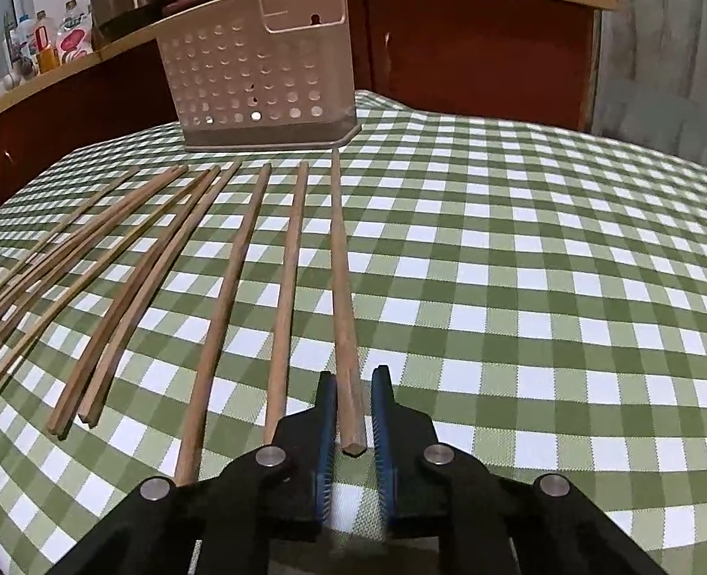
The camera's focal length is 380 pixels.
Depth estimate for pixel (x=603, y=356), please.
About 12.5 centimetres.

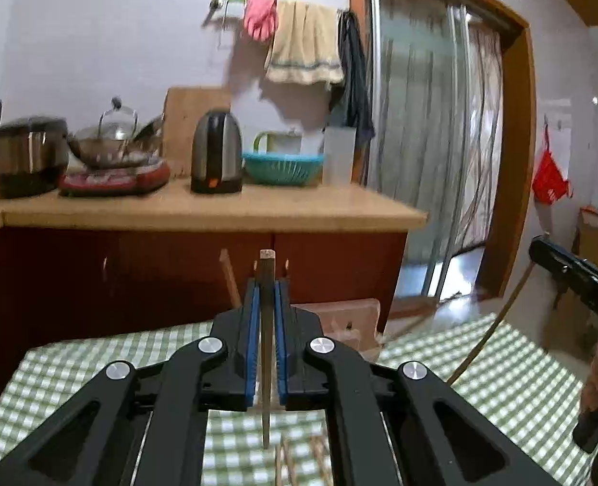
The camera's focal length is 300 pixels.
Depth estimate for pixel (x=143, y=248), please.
About 60.3 centimetres.

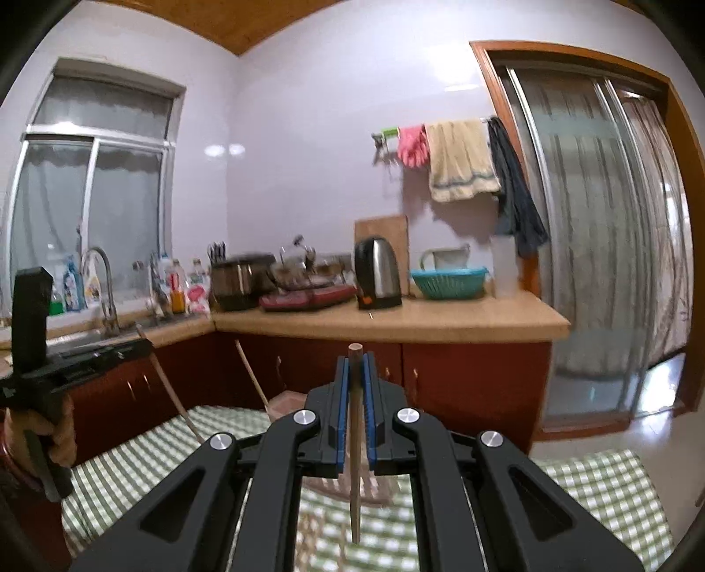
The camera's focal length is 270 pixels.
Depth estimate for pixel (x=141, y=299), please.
About 110.7 centimetres.

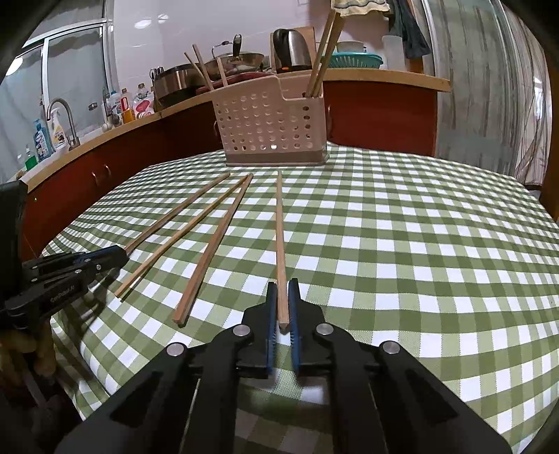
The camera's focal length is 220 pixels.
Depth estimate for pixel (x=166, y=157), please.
About 87.4 centimetres.

